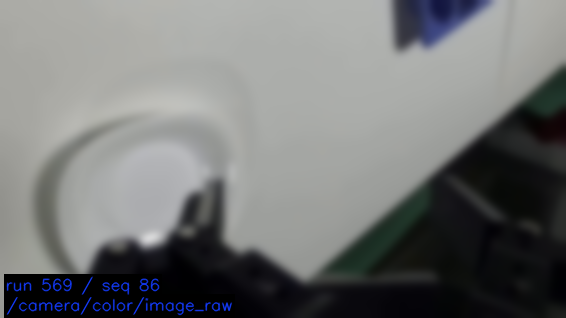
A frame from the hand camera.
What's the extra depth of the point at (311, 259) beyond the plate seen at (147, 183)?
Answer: I'd say 28.2 cm.
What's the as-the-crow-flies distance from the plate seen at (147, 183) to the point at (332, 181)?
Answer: That's roughly 32.7 cm.
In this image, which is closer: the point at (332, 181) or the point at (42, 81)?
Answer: That's the point at (42, 81).
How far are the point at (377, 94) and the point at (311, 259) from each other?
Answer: approx 31.7 cm
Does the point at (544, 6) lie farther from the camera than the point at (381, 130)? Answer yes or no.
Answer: yes
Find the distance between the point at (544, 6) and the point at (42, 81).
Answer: I'd say 99.3 cm.
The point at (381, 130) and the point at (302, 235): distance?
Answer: About 22.8 cm, straight-line.
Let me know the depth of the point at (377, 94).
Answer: About 62.5 cm from the camera.
